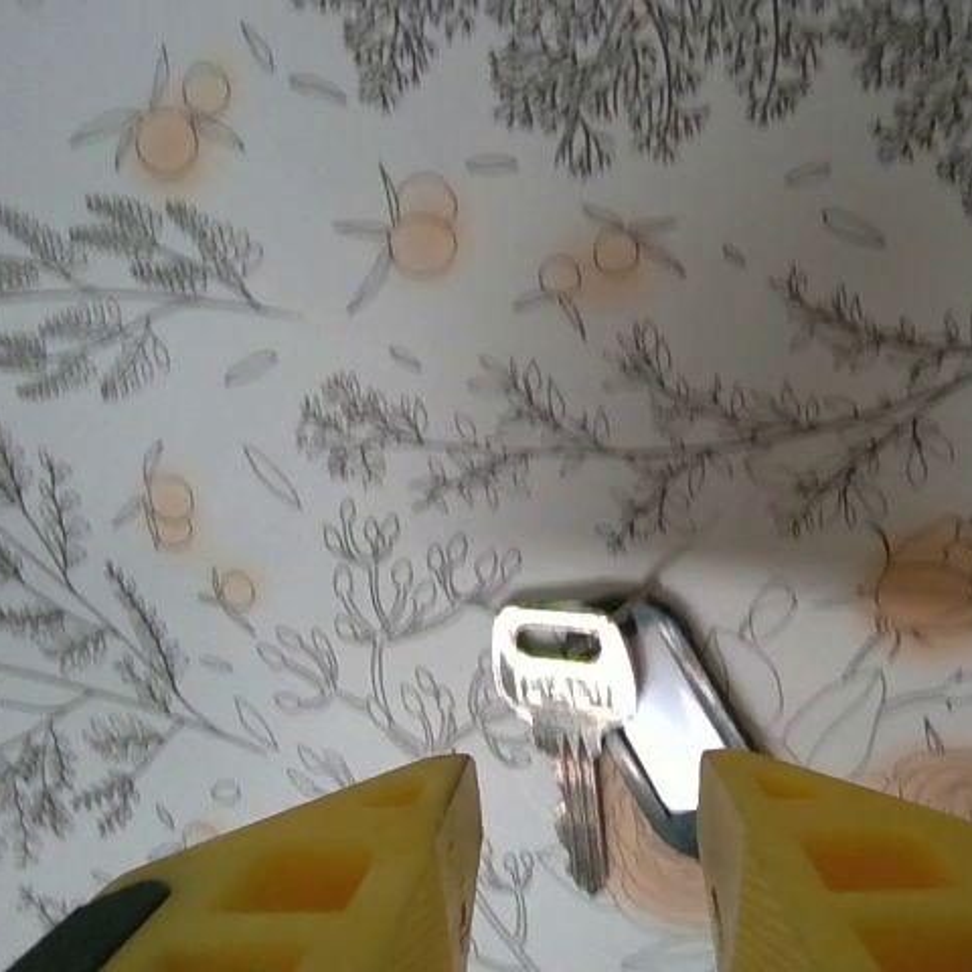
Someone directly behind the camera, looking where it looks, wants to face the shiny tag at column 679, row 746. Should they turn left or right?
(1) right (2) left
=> 1
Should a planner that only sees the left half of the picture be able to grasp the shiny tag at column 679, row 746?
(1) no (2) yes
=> 1
